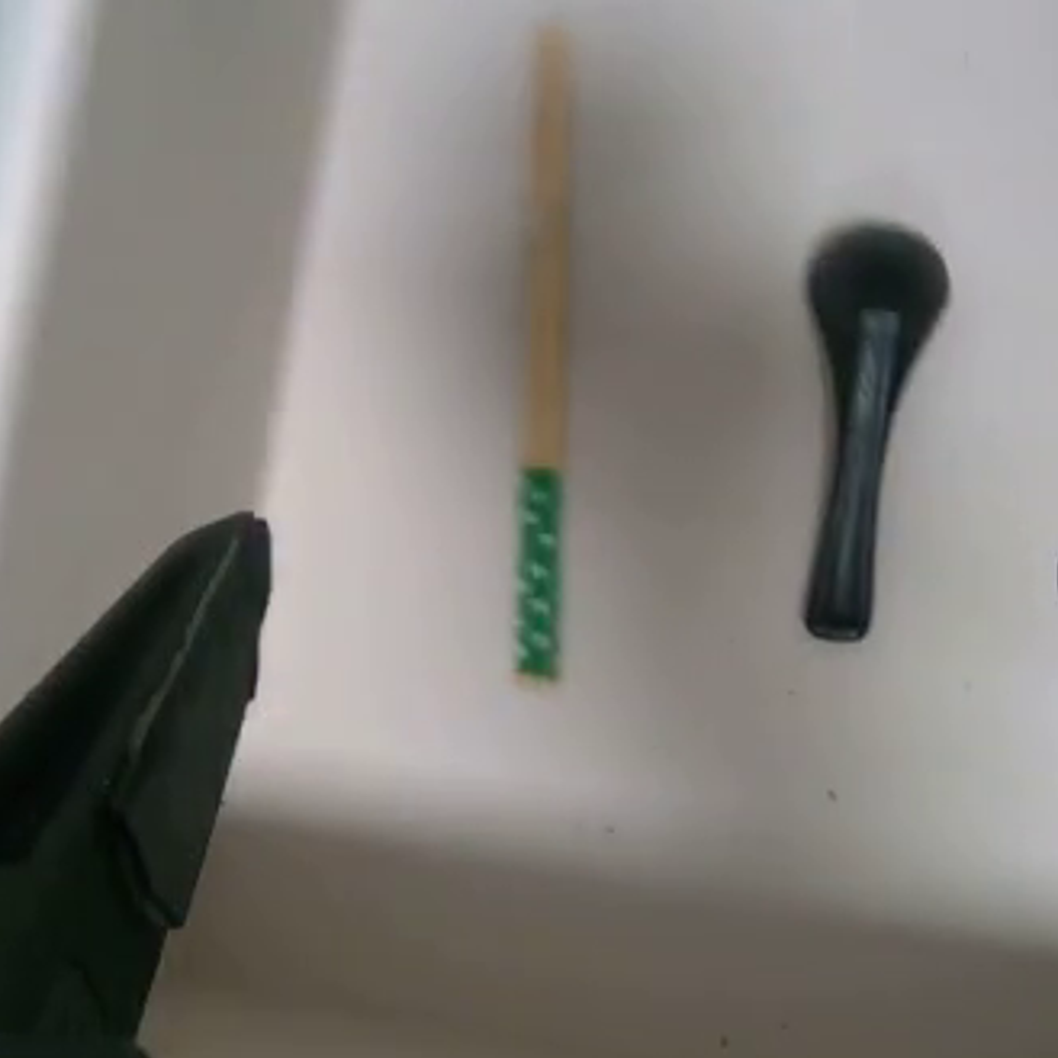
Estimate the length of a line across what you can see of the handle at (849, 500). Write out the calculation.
Actual span ≈ 10.7 cm
Edge pixels: (835, 639), (868, 313)
Span in pixels = √((868 − 835)² + (639 − 313)²) = 328 px
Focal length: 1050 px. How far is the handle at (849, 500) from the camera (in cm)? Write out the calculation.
Distance from the camera = focal length × actual span ÷ span in pixels = 1050 × 10.7 ÷ 328 = 34.3 cm
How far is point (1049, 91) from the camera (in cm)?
35.3
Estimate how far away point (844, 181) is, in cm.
36.2
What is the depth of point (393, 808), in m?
0.367
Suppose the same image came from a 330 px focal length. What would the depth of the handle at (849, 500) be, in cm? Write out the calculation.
Distance from the camera = focal length × actual span ÷ span in pixels = 330 × 10.7 ÷ 328 = 10.8 cm
